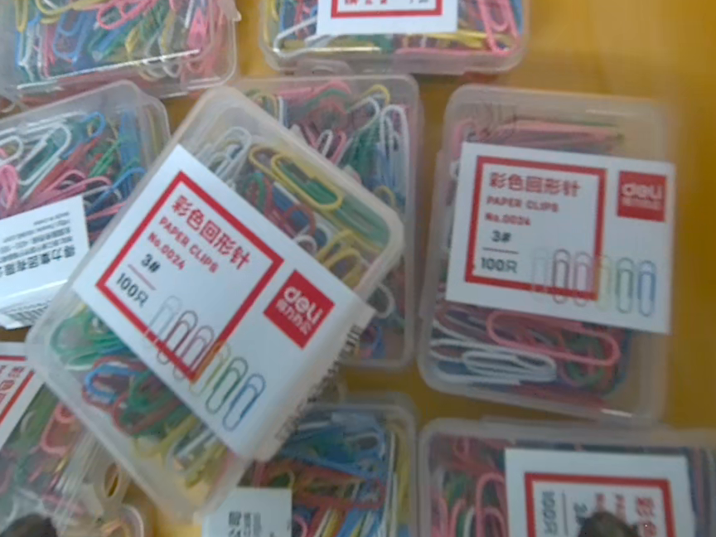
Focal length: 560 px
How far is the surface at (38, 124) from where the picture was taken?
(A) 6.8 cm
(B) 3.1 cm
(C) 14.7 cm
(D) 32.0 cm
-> C
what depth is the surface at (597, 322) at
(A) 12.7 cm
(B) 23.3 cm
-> A
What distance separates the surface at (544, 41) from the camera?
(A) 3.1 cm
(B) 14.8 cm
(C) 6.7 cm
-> B
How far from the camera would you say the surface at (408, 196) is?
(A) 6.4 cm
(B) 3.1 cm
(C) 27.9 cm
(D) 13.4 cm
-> D
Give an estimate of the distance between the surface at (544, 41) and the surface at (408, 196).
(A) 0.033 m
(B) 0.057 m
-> B
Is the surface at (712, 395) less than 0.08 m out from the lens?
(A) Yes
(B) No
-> B
